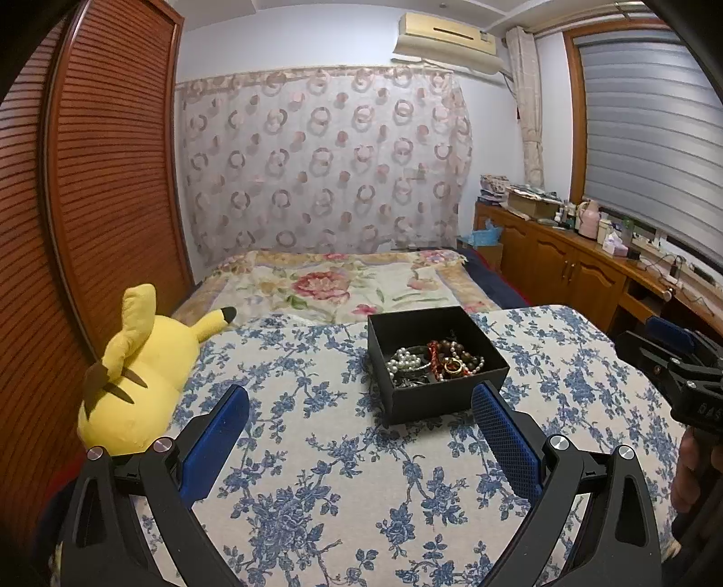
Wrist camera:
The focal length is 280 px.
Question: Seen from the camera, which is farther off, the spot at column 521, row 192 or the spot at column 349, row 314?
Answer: The spot at column 521, row 192, it's more distant.

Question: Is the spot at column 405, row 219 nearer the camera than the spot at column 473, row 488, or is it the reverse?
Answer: That would be the spot at column 473, row 488.

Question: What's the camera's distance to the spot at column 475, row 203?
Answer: About 216 centimeters from the camera.

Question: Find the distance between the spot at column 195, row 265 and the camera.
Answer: Somewhere near 199 centimeters.

